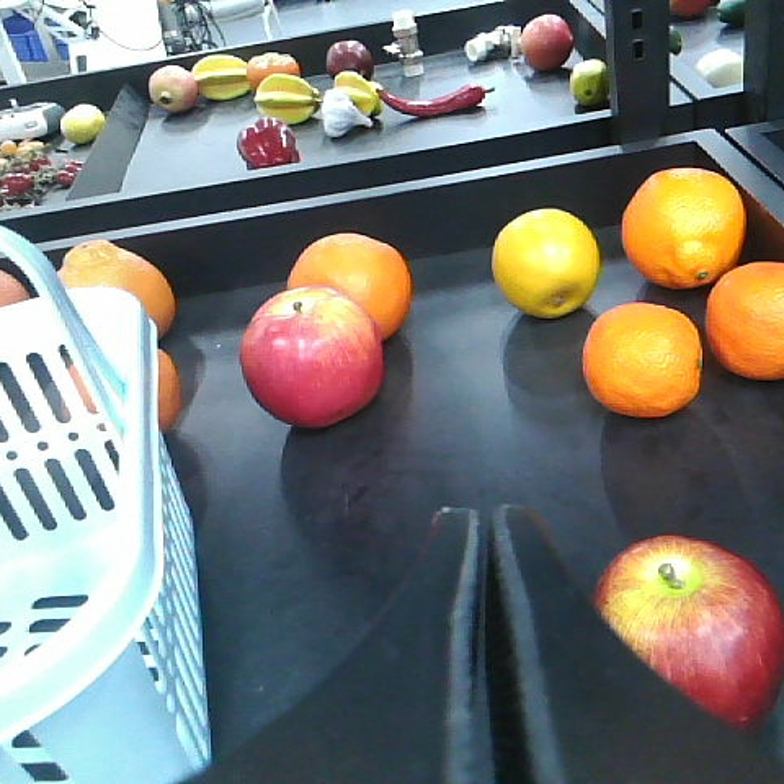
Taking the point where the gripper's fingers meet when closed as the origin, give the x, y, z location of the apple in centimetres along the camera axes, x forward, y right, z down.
18.2, 7.9, 6.6

